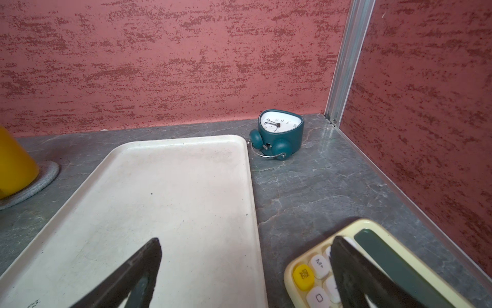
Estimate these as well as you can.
- How far away from the fingertips is the tray at (x=171, y=189), in centimetres? Reply in plain English.
- Something like 21.0 cm.
- how much do we translate the arm in the plane normal to the approach direction to target the calculator
Give it in centimetres. Reply in plain English.
- Needs 6.2 cm right and 8.0 cm down to point at the calculator.
- Identify whether the grey coaster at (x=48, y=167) is left or right of the gripper in the image. Reply in plain English.
- Going by the photo, left.
